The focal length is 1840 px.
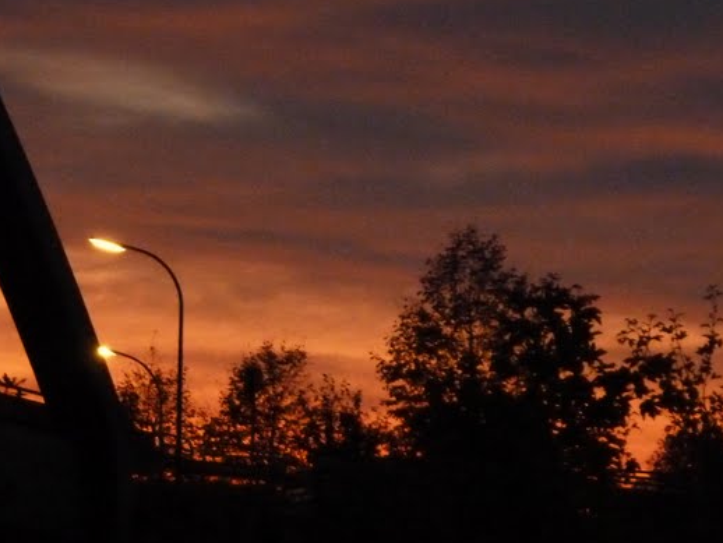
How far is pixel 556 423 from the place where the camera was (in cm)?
1458

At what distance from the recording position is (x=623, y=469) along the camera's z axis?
49.5 ft

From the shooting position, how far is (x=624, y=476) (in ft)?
43.1

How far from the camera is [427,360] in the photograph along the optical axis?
79.5 metres

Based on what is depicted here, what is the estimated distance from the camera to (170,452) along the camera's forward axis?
57.4m

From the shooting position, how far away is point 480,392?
1370 centimetres

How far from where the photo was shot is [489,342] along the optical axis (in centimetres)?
7832

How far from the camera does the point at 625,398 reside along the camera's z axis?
258ft
